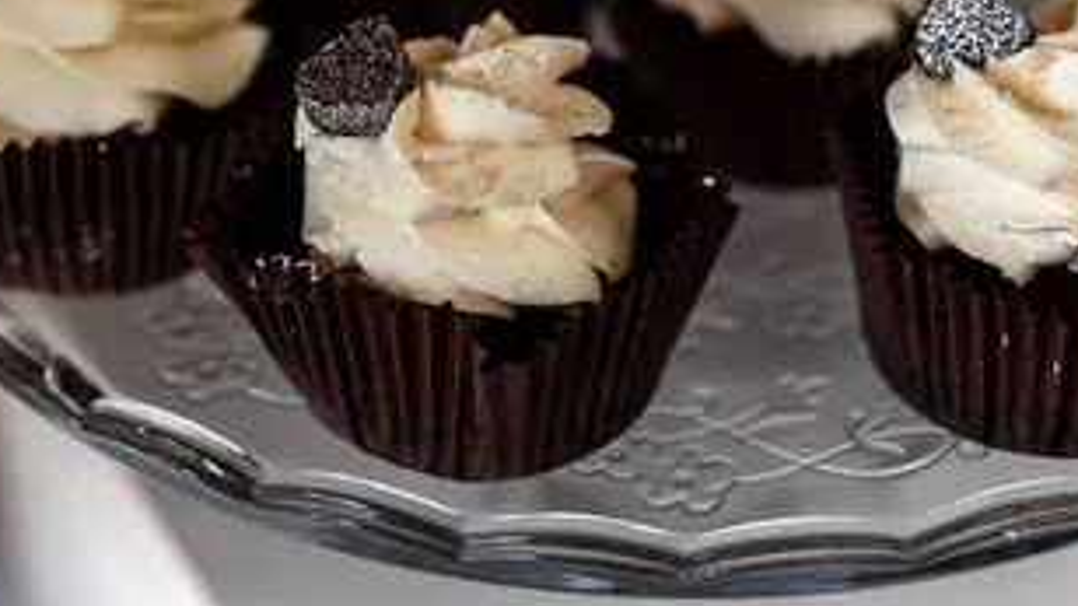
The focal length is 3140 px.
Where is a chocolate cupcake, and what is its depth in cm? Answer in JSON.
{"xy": [470, 246], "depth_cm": 43.1}
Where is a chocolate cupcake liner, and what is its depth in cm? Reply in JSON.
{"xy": [449, 352], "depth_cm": 43.1}
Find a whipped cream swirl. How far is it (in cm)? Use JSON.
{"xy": [78, 19], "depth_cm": 46.6}
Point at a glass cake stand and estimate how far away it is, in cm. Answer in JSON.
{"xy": [712, 436], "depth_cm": 45.7}
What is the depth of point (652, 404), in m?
0.464
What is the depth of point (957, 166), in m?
0.441
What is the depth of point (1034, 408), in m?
0.445
